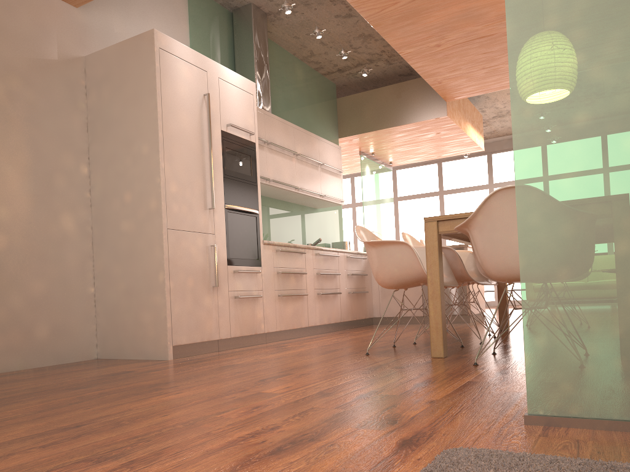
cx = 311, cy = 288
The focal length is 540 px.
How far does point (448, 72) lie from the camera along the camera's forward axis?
601 centimetres

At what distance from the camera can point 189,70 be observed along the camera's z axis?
401 centimetres

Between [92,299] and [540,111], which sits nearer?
[540,111]

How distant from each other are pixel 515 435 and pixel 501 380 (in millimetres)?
892

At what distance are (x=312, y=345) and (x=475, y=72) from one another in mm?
3790

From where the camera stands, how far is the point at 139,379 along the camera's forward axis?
9.22 feet

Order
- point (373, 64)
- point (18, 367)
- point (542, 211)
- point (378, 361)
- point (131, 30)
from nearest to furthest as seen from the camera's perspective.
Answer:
point (542, 211) < point (378, 361) < point (18, 367) < point (131, 30) < point (373, 64)

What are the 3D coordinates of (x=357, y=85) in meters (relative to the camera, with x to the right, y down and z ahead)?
(0.67, -2.93, 7.81)

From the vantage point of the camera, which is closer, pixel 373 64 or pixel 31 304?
pixel 31 304

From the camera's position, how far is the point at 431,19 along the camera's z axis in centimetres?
481

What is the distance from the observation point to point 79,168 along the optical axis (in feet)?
13.1

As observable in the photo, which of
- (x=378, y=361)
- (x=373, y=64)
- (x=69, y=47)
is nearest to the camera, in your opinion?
(x=378, y=361)

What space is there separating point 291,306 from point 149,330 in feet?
5.32

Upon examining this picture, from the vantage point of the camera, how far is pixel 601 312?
1.42 m

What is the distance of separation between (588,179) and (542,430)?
0.67 m

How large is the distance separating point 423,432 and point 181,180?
2.94 meters

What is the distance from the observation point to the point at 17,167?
3578 mm

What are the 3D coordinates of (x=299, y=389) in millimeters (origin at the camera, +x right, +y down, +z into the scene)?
(-47, 421, 2256)

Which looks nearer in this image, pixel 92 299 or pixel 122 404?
pixel 122 404

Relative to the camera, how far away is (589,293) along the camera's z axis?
143 centimetres

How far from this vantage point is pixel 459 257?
378 centimetres

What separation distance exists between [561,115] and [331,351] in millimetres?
2536

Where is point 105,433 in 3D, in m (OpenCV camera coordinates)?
(-0.62, 0.44, 1.65)
